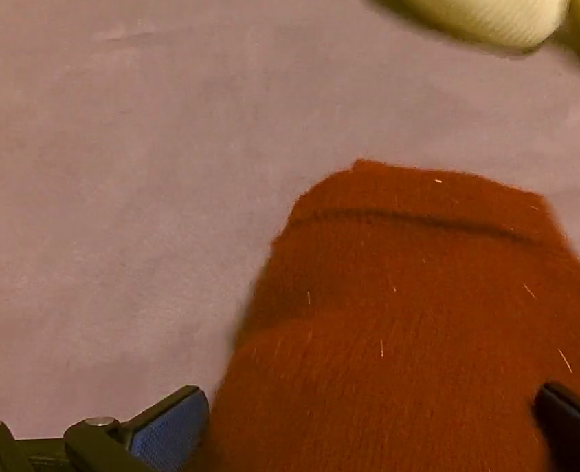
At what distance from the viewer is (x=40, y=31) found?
281mm

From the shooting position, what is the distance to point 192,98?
269mm

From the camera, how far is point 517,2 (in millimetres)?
349

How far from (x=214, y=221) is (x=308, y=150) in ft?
0.22

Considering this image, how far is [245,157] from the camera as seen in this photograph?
251 mm

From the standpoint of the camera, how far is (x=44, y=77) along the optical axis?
0.847ft

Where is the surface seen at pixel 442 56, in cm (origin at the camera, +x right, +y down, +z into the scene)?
(10.6, -13.1, 34.5)

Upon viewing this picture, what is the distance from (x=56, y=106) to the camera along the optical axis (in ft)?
0.81

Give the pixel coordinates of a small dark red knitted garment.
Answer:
[423, 334]

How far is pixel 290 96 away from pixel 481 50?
0.584 feet

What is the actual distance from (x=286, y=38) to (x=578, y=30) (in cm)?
27.3

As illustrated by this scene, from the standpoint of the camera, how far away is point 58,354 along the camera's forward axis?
0.18m

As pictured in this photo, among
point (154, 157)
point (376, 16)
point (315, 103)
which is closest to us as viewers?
point (154, 157)

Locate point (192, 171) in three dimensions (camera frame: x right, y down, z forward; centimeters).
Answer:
(-4.7, -3.0, 24.0)

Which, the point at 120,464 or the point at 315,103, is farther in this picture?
the point at 315,103

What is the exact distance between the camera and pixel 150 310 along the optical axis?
196 millimetres

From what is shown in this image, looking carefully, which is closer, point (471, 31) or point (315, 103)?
point (315, 103)

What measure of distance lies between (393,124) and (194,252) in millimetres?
142
